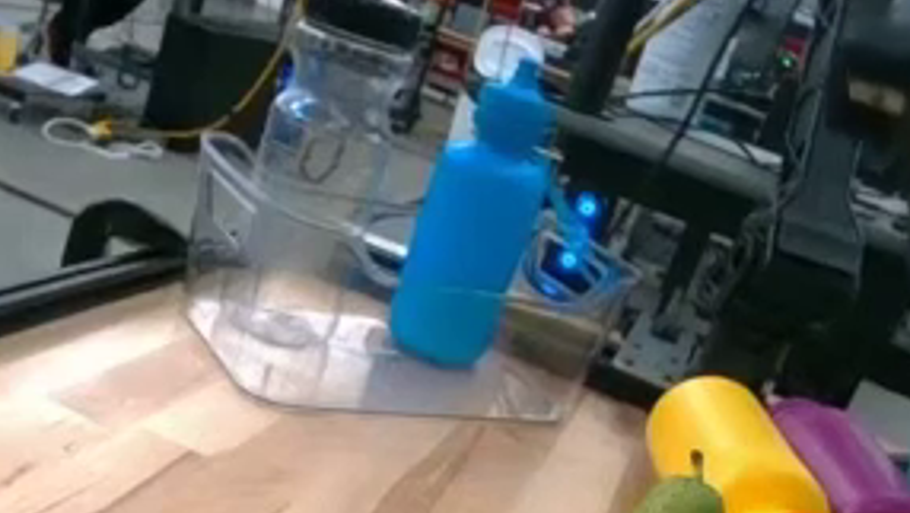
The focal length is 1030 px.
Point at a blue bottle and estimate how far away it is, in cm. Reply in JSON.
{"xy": [491, 176], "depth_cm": 61.8}
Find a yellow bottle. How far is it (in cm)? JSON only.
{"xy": [711, 419], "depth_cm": 55.5}
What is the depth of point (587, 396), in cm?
70.5
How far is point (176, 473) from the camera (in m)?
0.446
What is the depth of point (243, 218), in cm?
55.3
